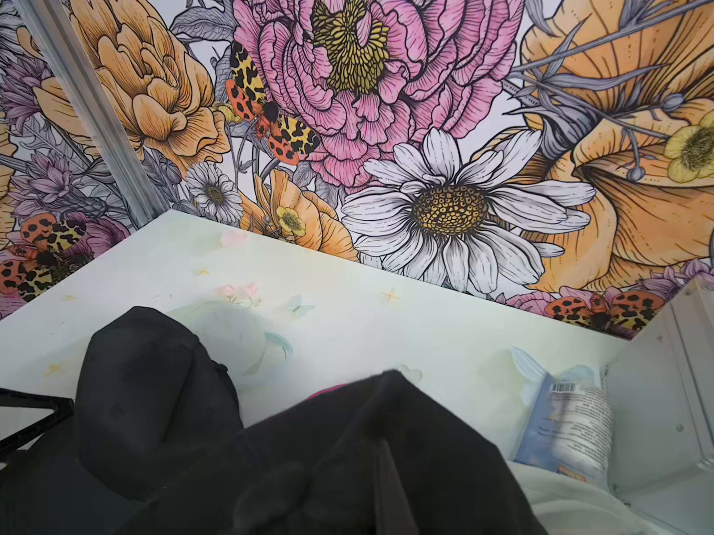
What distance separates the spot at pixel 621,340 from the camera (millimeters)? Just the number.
420
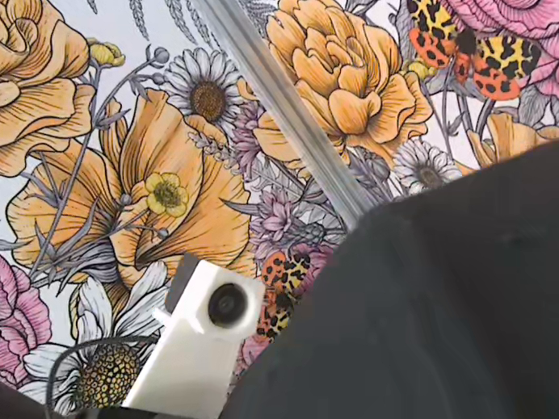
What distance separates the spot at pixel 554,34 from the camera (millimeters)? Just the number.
468
